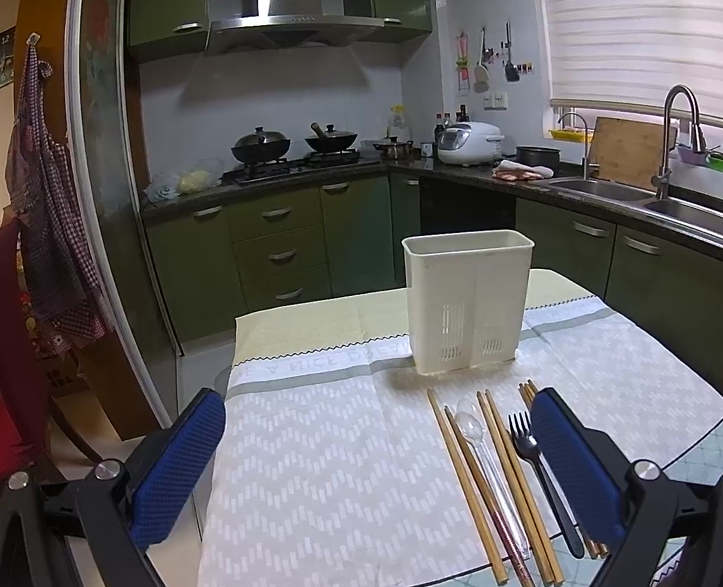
Q: Give a pixel on the holder, and its distance along the optical axis in m. It may not be in the frame, in which case answer 'not visible'.
A: 468,304, 0.40 metres
Q: Is point 151,55 more remote from the camera than point 314,56? Yes or no?
A: no
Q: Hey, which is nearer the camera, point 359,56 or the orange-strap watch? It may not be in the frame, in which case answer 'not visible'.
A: not visible
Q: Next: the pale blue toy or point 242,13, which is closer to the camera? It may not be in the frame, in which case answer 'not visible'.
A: not visible
